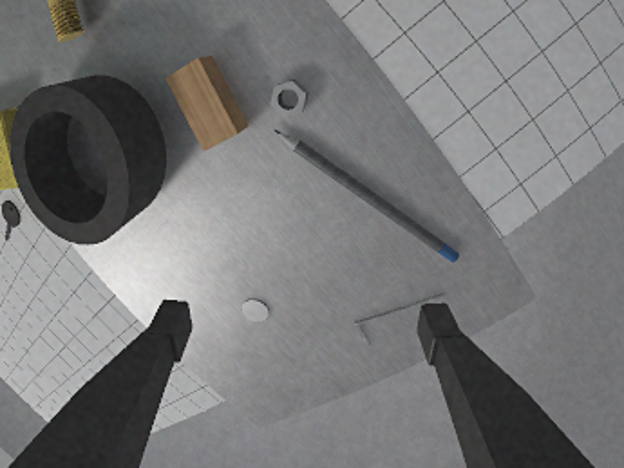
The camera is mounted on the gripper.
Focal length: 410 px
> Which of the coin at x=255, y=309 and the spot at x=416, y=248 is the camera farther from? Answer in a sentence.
Of the coin at x=255, y=309 and the spot at x=416, y=248, the one sitting further away is the coin at x=255, y=309.
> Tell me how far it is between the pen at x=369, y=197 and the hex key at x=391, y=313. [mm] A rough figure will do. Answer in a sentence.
Going straight from the pen at x=369, y=197 to the hex key at x=391, y=313 covers 93 millimetres.
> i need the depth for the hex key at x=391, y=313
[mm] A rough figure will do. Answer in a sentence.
The hex key at x=391, y=313 sits 292 millimetres from the camera.
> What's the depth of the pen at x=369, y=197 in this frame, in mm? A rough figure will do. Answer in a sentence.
In camera coordinates, the pen at x=369, y=197 has a depth of 249 millimetres.
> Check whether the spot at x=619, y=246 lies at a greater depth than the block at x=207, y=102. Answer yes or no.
Yes
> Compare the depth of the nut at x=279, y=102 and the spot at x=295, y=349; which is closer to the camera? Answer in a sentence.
Measured from the camera, the closer of the nut at x=279, y=102 and the spot at x=295, y=349 is the nut at x=279, y=102.
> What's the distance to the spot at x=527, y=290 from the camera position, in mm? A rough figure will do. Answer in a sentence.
Measured from the camera, the spot at x=527, y=290 is 270 millimetres away.
